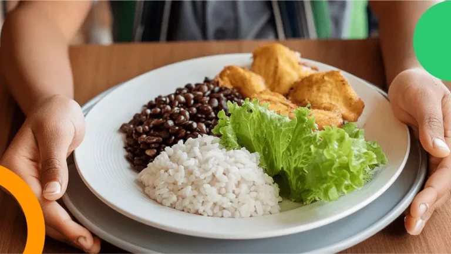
Operator: At what distance from the camera does pixel x=127, y=205 appear? No need to be exact. Tell me briefly.
Robot: Maybe 0.53 metres.
Operator: Estimate how far from the lens the fried chicken piece at x=328, y=94 is. No need to be exact. Answer in a sentence.
Robot: It's about 0.64 metres away.
Operator: What's the depth of the plate of food held by hands at x=241, y=146 in this frame? No need to be exact. Tell me briefly.
Robot: About 0.57 metres from the camera.
